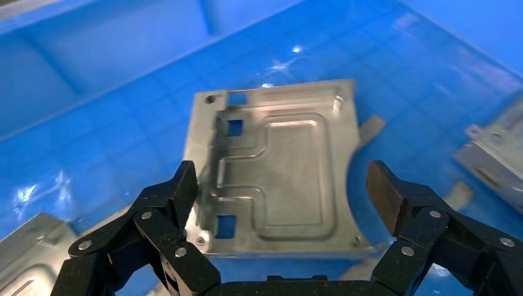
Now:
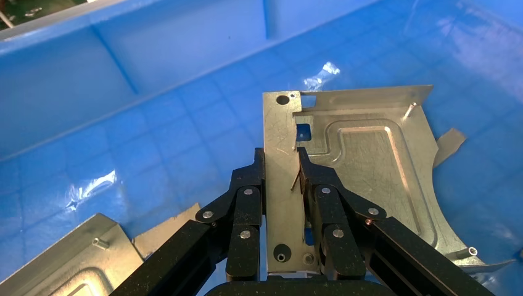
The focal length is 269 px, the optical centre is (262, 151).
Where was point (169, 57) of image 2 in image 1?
[109, 57]
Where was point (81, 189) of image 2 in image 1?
[26, 190]
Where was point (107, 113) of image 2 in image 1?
[49, 114]
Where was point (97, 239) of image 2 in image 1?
[42, 237]
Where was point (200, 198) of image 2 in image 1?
hidden
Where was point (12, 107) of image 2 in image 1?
out of view
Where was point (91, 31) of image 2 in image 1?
[19, 34]
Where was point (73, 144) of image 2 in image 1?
[15, 147]
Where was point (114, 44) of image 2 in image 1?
[47, 46]
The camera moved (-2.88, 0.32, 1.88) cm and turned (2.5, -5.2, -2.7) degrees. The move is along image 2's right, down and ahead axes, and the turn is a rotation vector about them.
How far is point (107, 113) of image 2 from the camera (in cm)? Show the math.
Same point in image 1: (49, 114)
Lens distortion: small
Without the rotation = (49, 114) rotated by (-2.5, 5.2, 2.7) degrees = (89, 119)
Disparity in x = 89 - 107 = -18 px
Pixels from centre = 89 - 262 = -173 px
Depth = (focal length * move right - pixels from centre * move ahead) / disparity = (269 * (-2.88) - (-173) * 1.88) / (-18) = (-774.72 - (-325.24)) / (-18) = -449.48 / (-18) = 25.0 cm
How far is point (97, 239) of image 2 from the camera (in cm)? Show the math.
Same point in image 1: (42, 237)
Lens distortion: small
Without the rotation = (42, 237) rotated by (-2.5, 5.2, 2.7) degrees = (74, 234)
Disparity in x = 74 - 97 = -23 px
Pixels from centre = 74 - 262 = -188 px
Depth = (focal length * move right - pixels from centre * move ahead) / disparity = (269 * (-2.88) - (-188) * 1.88) / (-23) = (-774.72 - (-353.44)) / (-23) = -421.28 / (-23) = 18.3 cm
